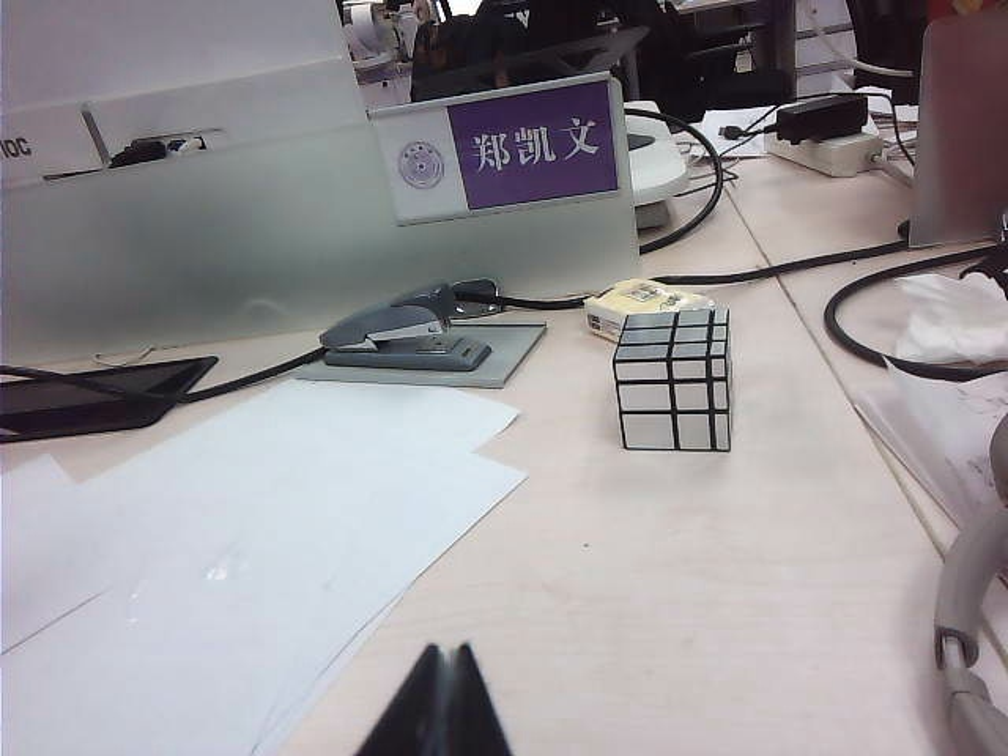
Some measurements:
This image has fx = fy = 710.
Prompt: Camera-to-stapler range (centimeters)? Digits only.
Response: 52

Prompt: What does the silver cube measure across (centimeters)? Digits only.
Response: 6

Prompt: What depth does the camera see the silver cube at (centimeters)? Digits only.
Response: 37

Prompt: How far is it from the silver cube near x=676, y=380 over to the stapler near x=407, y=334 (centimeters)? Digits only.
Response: 23

